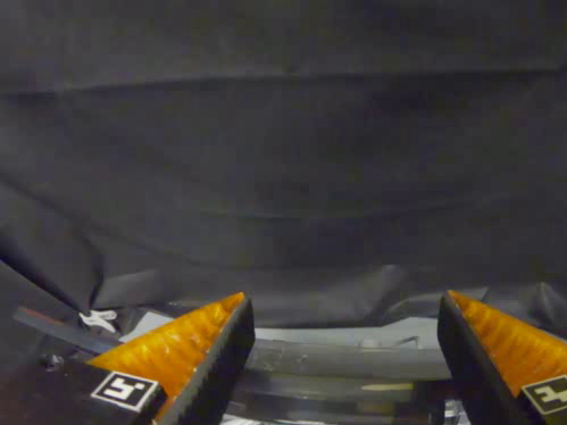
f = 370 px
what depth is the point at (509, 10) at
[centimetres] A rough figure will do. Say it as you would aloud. twenty-four centimetres
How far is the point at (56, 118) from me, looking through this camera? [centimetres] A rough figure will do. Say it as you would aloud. forty centimetres
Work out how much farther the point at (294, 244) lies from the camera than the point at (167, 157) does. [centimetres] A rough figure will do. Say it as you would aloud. twenty-one centimetres
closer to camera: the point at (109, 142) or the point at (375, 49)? the point at (375, 49)
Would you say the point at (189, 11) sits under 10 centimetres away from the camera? no
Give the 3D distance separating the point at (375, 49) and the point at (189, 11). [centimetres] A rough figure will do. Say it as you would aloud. eighteen centimetres
